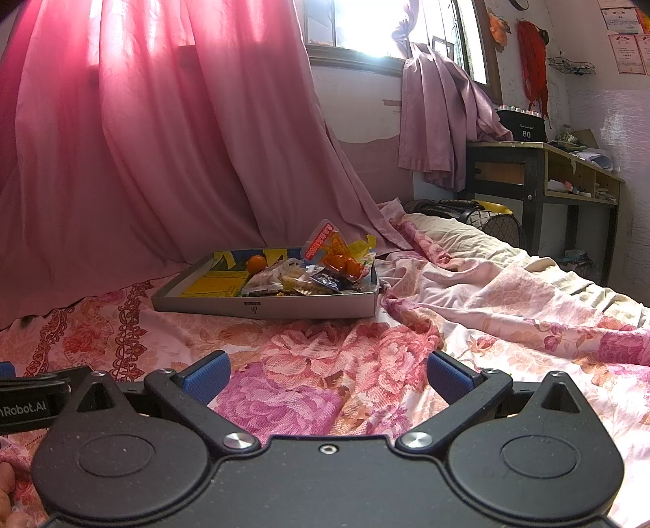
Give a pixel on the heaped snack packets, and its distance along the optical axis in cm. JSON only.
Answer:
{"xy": [309, 281], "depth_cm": 43.8}

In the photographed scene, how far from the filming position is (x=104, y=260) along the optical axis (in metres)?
0.585

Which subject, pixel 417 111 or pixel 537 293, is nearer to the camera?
pixel 537 293

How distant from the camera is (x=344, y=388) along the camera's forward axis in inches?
11.64

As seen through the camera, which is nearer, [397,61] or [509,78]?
[397,61]

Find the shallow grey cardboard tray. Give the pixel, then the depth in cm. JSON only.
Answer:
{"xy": [284, 310], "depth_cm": 41.2}

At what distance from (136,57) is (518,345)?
927 millimetres

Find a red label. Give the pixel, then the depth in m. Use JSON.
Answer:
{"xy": [319, 241], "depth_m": 0.472}

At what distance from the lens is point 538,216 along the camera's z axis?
0.736 metres

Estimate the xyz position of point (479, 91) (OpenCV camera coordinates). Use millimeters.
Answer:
(510, -636, 786)

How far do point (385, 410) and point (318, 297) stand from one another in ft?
0.603

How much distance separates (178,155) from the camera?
618 mm

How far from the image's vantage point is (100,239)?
23.09 inches

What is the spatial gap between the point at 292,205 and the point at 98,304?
20.91 inches

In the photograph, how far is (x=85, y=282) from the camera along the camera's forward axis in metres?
0.520

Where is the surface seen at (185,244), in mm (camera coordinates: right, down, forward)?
(-344, -85, 672)

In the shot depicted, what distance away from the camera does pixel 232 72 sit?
58.6 centimetres

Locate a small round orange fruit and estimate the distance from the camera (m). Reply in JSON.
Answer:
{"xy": [256, 262], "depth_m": 0.490}

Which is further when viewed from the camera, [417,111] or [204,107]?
[417,111]

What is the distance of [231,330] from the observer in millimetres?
407

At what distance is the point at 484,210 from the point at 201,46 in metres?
0.837
